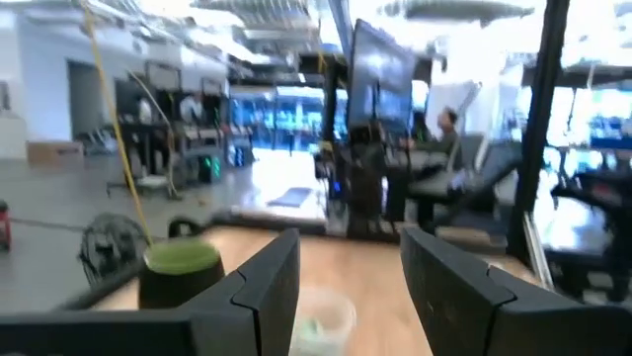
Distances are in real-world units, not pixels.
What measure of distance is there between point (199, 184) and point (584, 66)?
5.70 meters

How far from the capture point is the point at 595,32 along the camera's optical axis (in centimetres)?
377.3

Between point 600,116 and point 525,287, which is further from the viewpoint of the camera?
point 600,116

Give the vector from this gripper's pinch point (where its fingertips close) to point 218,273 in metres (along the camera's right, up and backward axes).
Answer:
(-0.134, -0.095, -0.285)

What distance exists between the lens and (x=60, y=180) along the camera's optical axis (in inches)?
188.47

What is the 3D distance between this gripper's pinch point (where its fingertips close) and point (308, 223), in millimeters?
741

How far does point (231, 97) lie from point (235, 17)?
4.121 feet

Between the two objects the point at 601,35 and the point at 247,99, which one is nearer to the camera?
the point at 601,35

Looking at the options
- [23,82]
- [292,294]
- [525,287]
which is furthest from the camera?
[23,82]

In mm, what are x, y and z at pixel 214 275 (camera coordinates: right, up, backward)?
(-126, -114, -388)

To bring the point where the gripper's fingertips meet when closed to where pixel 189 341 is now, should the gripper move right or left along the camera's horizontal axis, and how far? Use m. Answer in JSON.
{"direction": "left", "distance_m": 0.025}

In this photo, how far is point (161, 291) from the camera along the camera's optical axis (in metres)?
0.36

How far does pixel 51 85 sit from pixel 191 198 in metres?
3.07

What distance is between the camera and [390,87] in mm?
1591

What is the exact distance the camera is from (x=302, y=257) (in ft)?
2.22

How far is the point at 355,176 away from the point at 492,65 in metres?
4.53

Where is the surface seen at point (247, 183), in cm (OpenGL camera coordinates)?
(-127.3, -4.1, -572.2)

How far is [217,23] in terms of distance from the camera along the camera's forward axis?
5.14 metres

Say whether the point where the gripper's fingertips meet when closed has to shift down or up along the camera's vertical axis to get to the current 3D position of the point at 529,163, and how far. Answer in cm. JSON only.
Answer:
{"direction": "up", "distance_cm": 5.8}

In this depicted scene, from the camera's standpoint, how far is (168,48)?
5.18 meters

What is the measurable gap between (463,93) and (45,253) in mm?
4778

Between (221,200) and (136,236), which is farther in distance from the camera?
(221,200)

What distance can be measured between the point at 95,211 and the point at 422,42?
15.334 ft

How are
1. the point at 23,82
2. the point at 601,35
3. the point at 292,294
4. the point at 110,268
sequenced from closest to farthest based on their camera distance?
the point at 292,294 < the point at 110,268 < the point at 601,35 < the point at 23,82

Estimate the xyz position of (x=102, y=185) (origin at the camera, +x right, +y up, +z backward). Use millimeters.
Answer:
(-3222, -64, -4719)

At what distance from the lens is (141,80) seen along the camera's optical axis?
4889 millimetres

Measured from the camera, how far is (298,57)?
543.9cm
